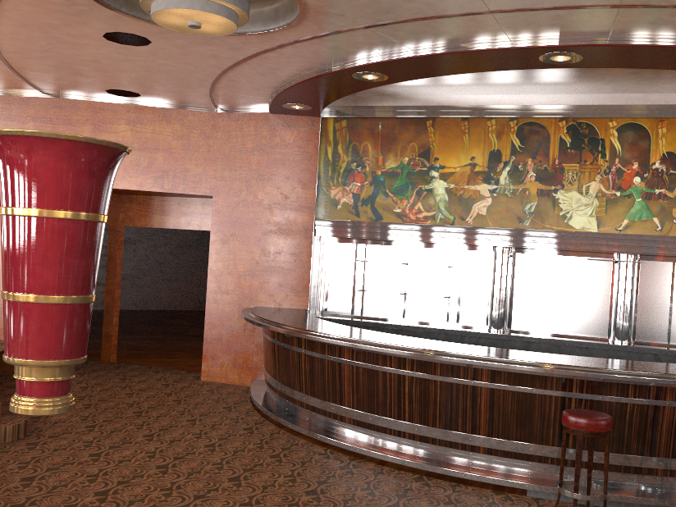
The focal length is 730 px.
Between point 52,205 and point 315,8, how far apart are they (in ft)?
13.1

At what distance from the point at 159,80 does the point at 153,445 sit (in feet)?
13.5

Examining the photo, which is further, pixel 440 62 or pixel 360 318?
pixel 360 318

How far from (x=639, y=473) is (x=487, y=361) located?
57.2 inches

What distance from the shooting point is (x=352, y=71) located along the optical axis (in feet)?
23.1

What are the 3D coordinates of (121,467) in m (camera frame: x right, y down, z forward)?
(-1.69, 1.67, 5.73)

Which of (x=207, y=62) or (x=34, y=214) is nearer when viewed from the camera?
(x=34, y=214)

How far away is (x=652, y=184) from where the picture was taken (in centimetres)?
811

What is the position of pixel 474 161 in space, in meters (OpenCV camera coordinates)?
(1.66, -1.12, 8.81)

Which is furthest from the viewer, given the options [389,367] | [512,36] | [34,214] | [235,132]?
[235,132]

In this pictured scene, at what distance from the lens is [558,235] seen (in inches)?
331

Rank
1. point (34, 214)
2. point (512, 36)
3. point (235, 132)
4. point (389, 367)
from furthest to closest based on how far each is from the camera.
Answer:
point (235, 132), point (389, 367), point (512, 36), point (34, 214)

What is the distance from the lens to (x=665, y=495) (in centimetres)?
545

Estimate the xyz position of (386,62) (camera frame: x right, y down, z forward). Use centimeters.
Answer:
(45, -173, 662)

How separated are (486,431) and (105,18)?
4.63m

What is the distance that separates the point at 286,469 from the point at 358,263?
4014 mm

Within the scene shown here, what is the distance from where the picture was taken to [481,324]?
8.94 metres

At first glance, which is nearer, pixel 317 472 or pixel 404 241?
pixel 317 472

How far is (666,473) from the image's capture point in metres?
5.49

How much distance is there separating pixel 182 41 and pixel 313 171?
10.3 ft

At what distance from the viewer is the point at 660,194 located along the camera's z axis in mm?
8084

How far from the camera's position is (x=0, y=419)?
6.47 metres

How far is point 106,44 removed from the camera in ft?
22.8
